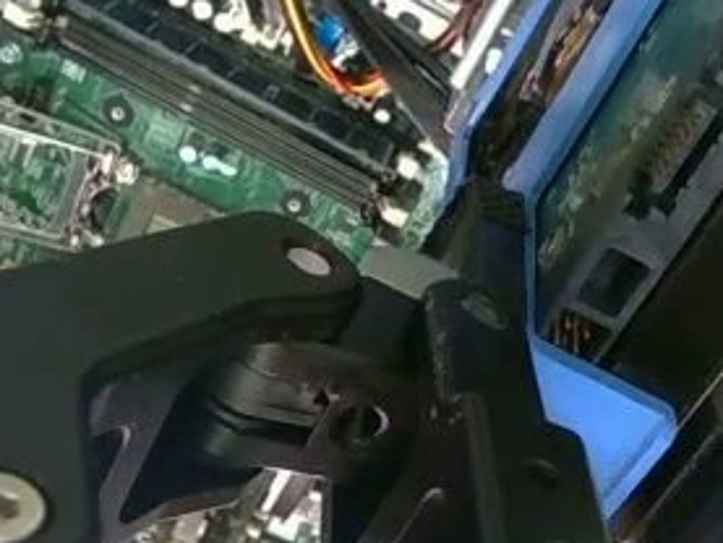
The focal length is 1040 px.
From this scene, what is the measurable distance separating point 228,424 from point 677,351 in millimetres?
61

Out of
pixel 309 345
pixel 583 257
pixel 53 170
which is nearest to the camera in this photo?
pixel 309 345

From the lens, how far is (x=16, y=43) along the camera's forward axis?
0.417 m

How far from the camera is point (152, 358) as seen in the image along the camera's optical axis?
9.0cm

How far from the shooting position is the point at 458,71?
260 mm

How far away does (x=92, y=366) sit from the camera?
8.4cm

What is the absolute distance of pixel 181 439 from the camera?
10.5cm

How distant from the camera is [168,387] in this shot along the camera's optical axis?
0.097 metres

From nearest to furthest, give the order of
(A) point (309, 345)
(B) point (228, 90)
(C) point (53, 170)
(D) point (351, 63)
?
(A) point (309, 345) < (D) point (351, 63) < (B) point (228, 90) < (C) point (53, 170)

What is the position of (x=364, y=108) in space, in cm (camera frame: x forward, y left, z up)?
(40.0, -0.2, 6.1)

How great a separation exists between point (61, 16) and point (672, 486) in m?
0.337

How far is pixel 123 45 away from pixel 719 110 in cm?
31.5

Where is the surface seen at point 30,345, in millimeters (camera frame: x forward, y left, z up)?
(83, 25, -6)

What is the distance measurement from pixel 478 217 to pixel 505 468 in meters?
0.062

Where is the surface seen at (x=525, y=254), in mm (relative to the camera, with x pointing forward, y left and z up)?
(137, -22, 2)

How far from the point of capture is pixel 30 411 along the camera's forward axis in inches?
3.03

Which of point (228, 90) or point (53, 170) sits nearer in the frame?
point (228, 90)

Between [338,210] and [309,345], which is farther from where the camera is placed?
[338,210]

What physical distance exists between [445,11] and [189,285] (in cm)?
27.4

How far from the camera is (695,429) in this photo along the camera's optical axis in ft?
0.425

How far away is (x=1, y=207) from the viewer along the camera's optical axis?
0.449 meters

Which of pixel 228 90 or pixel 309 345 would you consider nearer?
pixel 309 345
